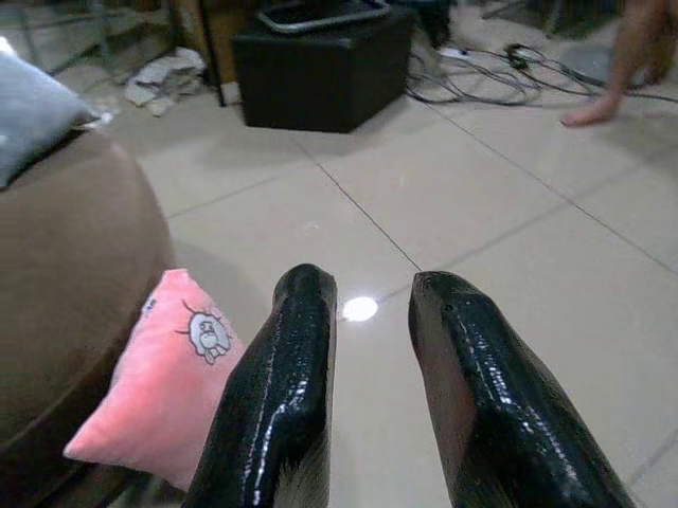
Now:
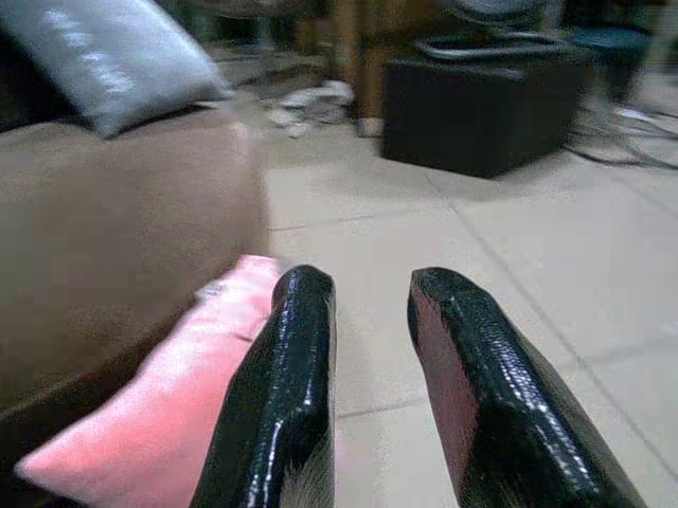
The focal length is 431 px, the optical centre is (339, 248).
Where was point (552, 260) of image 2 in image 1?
[400, 199]
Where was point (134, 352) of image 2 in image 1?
[105, 361]
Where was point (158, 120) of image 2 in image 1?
[39, 156]
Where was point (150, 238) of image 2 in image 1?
[85, 276]
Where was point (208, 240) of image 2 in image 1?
[130, 265]
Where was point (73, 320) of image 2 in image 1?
[51, 353]
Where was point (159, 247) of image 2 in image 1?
[94, 281]
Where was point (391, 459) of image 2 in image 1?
hidden
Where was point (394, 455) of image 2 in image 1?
hidden
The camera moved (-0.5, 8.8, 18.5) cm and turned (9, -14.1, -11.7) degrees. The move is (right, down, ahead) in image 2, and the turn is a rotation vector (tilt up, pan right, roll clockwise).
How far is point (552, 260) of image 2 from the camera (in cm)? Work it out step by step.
Same point in image 1: (400, 199)
Lens distortion: small
With the camera's turn undone = (400, 199) rotated by (-9, 14.1, 11.7) degrees = (516, 291)
Disparity in x = 516 - 552 = -36 px
Pixels from centre = 516 - 339 = 177 px
Depth = (focal length * move right - pixels from centre * move ahead) / disparity = (431 * (-0.5) - 177 * 18.5) / (-36) = (-215.5 - 3274.5) / (-36) = -3490 / (-36) = 96.9 cm
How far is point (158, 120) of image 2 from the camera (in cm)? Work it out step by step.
Same point in image 1: (39, 156)
Lens distortion: small
With the camera's turn undone = (39, 156) rotated by (-9, 14.1, 11.7) degrees = (195, 191)
Disparity in y = 191 - 120 = 71 px
Pixels from centre = 191 - 248 = -57 px
Depth = (focal length * move down - pixels from centre * move ahead) / disparity = (431 * 8.8 - (-57) * 18.5) / 71 = (3792.8 - (-1054.5)) / 71 = 4847.3 / 71 = 68.3 cm
